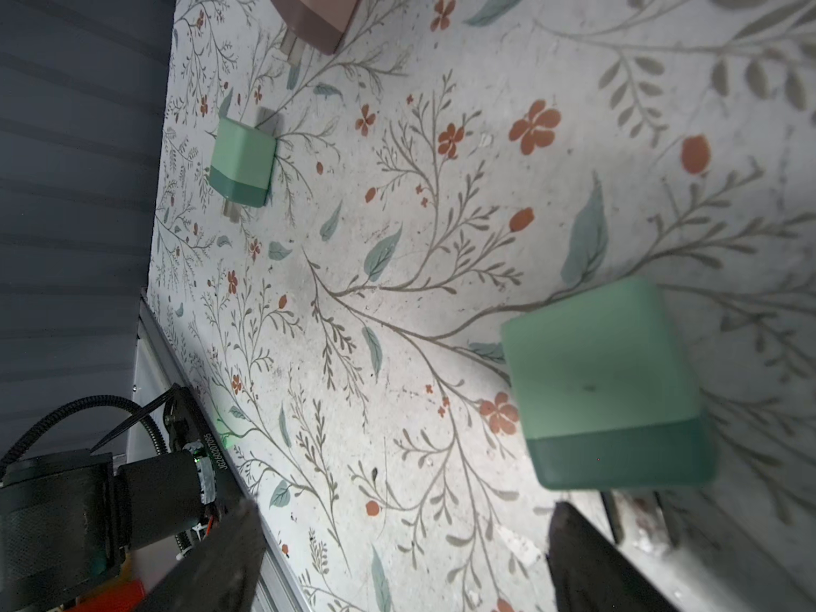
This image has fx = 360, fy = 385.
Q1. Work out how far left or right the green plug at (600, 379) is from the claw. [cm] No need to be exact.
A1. 5 right

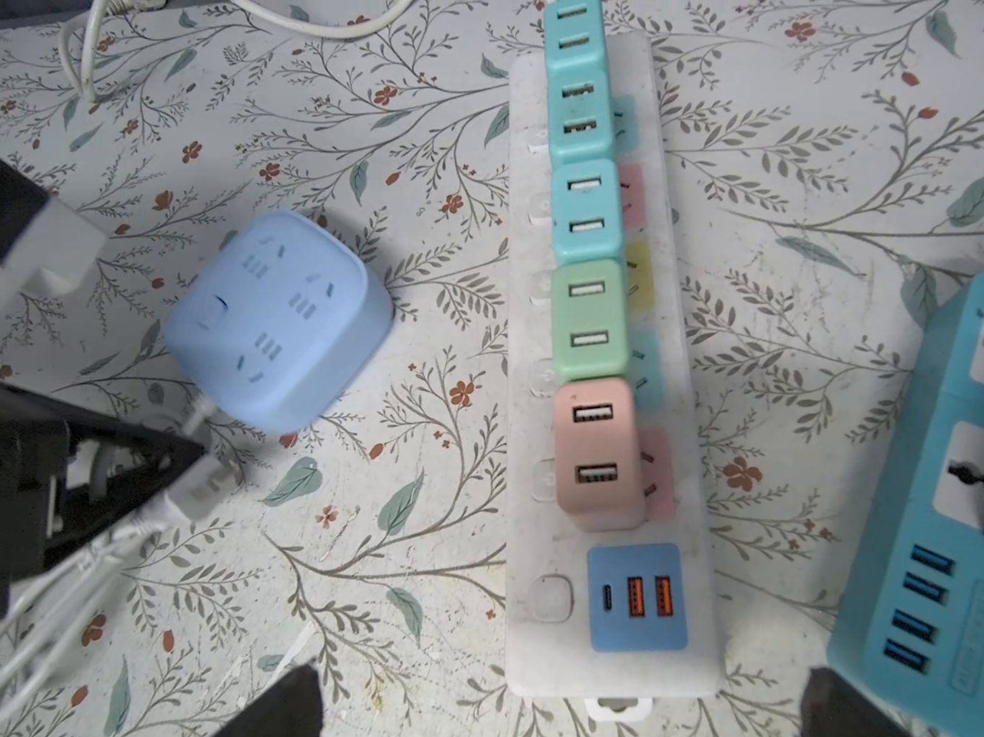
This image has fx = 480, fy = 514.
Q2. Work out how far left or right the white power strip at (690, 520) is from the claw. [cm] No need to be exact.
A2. 5 right

